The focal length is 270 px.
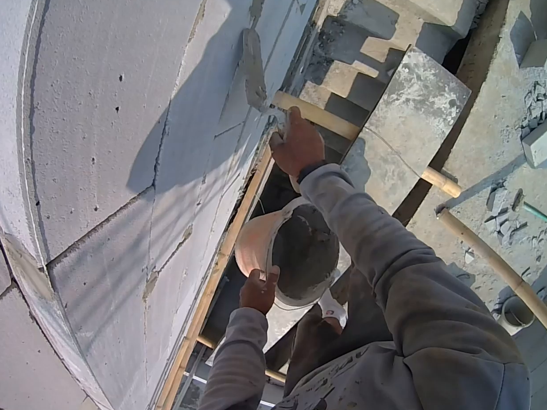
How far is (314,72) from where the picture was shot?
1.826 meters

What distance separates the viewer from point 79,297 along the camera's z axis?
23.4 cm

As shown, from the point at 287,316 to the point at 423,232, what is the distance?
2.835 ft

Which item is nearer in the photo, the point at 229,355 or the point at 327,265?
the point at 229,355

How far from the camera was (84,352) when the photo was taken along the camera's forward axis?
26.9cm

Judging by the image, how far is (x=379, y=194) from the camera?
104.0cm

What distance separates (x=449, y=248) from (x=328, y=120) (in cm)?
91.7

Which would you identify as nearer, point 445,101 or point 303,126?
point 303,126

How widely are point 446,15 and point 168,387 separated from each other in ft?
7.853

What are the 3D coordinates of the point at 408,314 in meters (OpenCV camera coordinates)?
(0.137, 0.113, 0.238)

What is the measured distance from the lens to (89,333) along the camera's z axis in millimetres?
273

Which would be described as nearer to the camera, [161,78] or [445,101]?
[161,78]

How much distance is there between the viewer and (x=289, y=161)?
1.369 feet

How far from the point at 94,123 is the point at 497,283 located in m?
1.993

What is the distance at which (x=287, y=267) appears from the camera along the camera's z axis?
2.677 ft

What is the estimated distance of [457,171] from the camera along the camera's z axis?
40.56 inches

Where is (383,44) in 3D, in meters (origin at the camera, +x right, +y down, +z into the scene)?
(0.707, -1.021, 1.416)

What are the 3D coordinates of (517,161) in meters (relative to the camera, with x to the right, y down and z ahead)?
(1.207, -0.200, 0.928)

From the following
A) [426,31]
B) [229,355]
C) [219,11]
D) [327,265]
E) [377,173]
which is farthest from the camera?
[426,31]

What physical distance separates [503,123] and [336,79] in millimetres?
1231

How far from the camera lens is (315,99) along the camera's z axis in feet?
6.850

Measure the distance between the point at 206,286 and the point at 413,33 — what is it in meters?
1.747

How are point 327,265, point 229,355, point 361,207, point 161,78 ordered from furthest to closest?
point 327,265 → point 229,355 → point 361,207 → point 161,78
